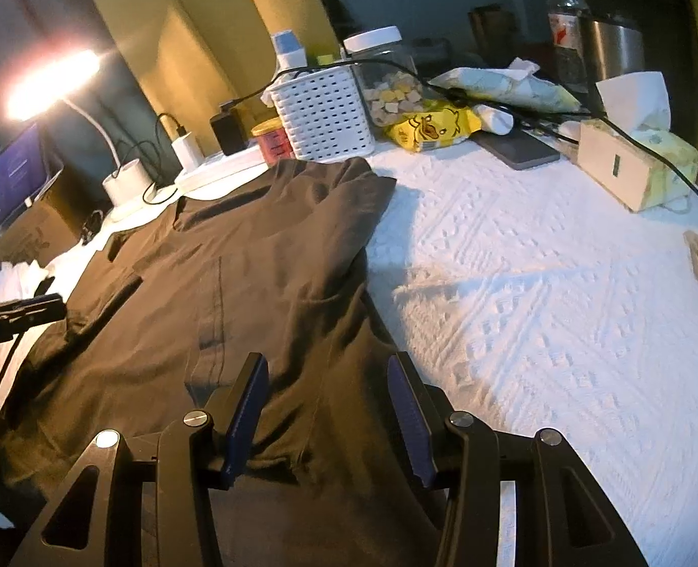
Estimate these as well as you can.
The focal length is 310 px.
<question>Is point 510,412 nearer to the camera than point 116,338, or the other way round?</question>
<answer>Point 510,412</answer>
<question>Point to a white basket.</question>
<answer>326,113</answer>
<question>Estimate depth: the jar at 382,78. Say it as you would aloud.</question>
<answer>Twenty-nine centimetres</answer>
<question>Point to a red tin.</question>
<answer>276,141</answer>
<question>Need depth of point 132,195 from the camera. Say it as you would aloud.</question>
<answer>Forty-seven centimetres</answer>
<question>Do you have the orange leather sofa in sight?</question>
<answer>No</answer>
